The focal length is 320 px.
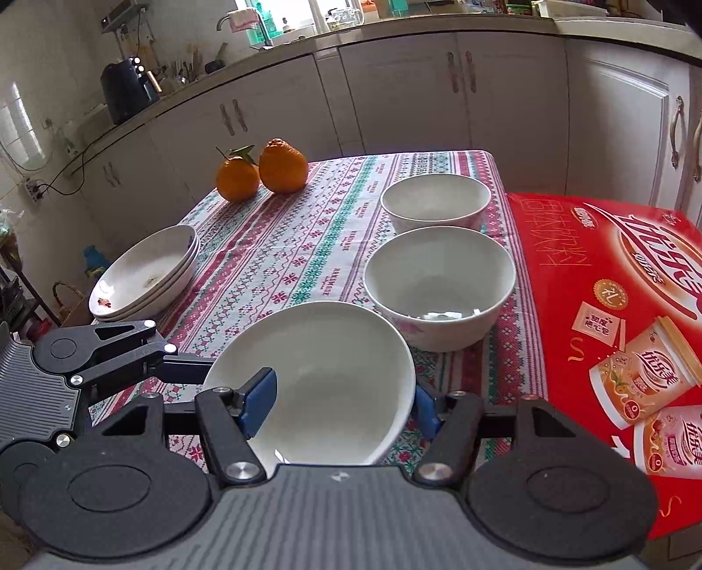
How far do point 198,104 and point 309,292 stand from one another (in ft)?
3.824

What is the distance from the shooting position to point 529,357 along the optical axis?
0.203 m

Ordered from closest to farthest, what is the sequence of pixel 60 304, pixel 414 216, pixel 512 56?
pixel 414 216 → pixel 512 56 → pixel 60 304

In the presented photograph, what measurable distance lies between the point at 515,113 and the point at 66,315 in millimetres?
1981

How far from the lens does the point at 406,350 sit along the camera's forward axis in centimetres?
13.7

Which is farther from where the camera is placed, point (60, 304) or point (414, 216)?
point (60, 304)

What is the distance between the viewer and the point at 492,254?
0.228 m

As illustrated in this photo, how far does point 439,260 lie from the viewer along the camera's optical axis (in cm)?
26.0

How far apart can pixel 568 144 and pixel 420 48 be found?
600mm

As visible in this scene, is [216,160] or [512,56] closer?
[512,56]

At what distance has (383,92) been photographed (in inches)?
35.87

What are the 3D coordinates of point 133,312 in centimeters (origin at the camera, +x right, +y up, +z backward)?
(-23.1, -1.3, -31.4)

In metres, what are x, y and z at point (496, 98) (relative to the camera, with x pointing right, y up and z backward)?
(0.509, 0.658, -0.824)

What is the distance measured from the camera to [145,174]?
130.4 centimetres

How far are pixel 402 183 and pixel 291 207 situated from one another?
0.196 meters

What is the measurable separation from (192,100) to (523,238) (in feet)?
4.168

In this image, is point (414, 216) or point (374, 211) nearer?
point (414, 216)

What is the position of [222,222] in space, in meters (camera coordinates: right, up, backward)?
(-0.194, 0.130, -0.505)

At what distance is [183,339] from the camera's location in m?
0.315

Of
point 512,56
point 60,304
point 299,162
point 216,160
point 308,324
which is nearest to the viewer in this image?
point 308,324

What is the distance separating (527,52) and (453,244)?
3.211ft

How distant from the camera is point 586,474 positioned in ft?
0.145

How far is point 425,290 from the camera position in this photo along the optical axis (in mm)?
266
